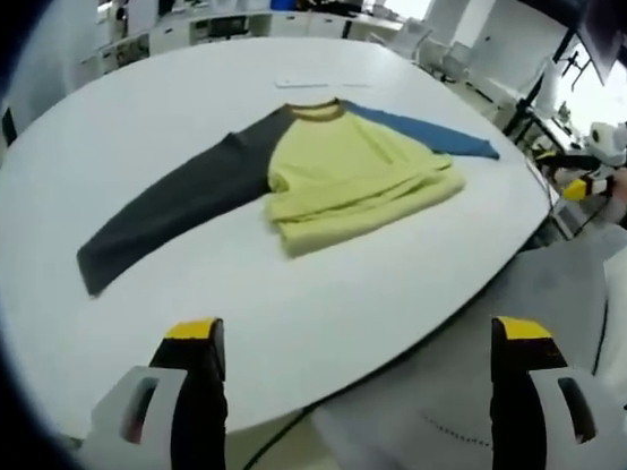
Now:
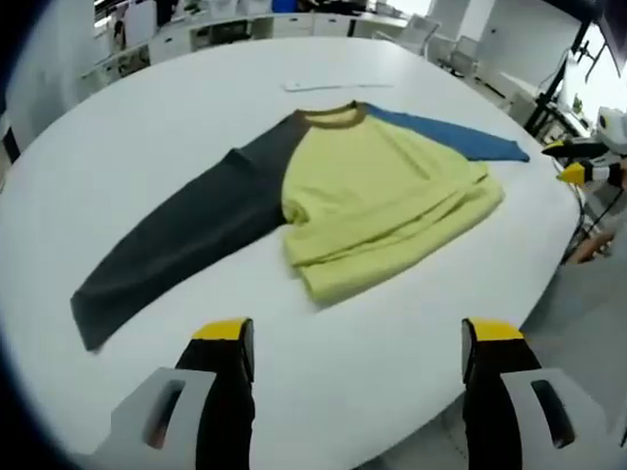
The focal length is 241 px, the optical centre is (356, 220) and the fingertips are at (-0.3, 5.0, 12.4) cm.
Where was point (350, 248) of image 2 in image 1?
[320, 212]
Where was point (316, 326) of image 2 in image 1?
[289, 274]
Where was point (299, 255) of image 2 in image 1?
[277, 214]
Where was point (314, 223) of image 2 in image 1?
[292, 192]
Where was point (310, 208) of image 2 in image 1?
[290, 181]
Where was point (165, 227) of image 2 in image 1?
[170, 192]
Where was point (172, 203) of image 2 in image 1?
[177, 173]
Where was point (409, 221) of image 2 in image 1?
[371, 195]
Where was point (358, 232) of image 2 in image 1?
[327, 201]
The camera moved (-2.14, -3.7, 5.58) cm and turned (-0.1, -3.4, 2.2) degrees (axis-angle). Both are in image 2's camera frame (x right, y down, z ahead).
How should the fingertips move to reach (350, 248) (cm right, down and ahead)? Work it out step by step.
Match in image 1: (320, 212)
Lens distortion: small
With the camera's turn undone = (320, 212) rotated by (0.1, 3.4, -2.2) degrees = (334, 213)
Shift in y = 213 - 248 = -35 px
Pixels from centre = 213 - 220 = -7 px
Depth = (focal length * move down - pixels from centre * move ahead) / shift = (241 * (-3.7) - (-7) * 5.58) / (-35) = (-891.7 - (-39.06)) / (-35) = -852.64 / (-35) = 24.4 cm
Right of the camera = (x - centre x) * depth / focal length = (350 - 356) * 24.4 / 241 = -0.6 cm
Down from the camera = (y - centre y) * depth / focal length = (248 - 220) * 24.4 / 241 = 2.8 cm
From the fingertips = (right, down, depth) - fingertips = (-0.6, 2.8, 24.4) - (-0.3, 5.0, 12.4) = (-0.3, -2.2, 12.0) cm
Between the fingers? no
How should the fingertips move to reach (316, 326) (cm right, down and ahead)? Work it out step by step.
Match in image 1: (289, 274)
Lens distortion: too large to triangulate
Estimated depth ≈ 19.6 cm
Right of the camera ≈ -3.5 cm
Down from the camera ≈ 9.4 cm
From the fingertips = (right, down, depth) - fingertips = (-3.5, 9.4, 19.6) - (-0.3, 5.0, 12.4) = (-3.2, 4.4, 7.2) cm
Between the fingers? no
